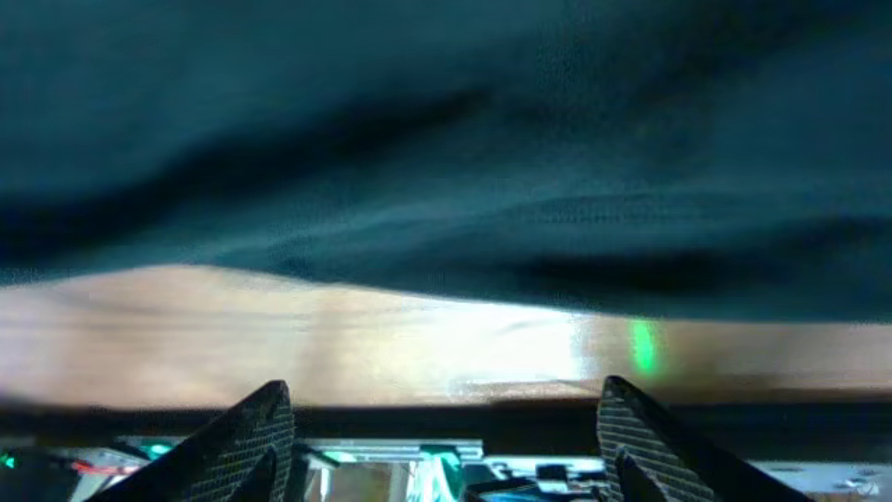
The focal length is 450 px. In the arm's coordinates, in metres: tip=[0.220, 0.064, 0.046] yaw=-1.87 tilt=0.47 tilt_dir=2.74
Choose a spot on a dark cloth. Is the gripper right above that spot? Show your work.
Dark cloth: pixel (608, 155)
Spot straight below the gripper: (453, 212)
Gap right in the picture ≈ 0.038 m
Gap up in the picture ≈ 0.024 m
Picture right, in the arm's axes = (cos(yaw), sin(yaw)) = (cos(-1.87), sin(-1.87)) = (-0.295, -0.956)
Picture up, in the arm's axes = (-sin(yaw), cos(yaw)) = (0.956, -0.295)
Move = gap right × picture right + gap up × picture up = 0.038 × (-0.295, -0.956) + 0.024 × (0.956, -0.295) = (0.012, -0.043) m
Target = tip + move = (0.220, 0.064) + (0.012, -0.043) = (0.232, 0.021) m
Distance to move = √(0.012² + (-0.043)²) = 0.045 m
Lined up (within 0.02 m)? 0.045 ≥ 0.02, so no
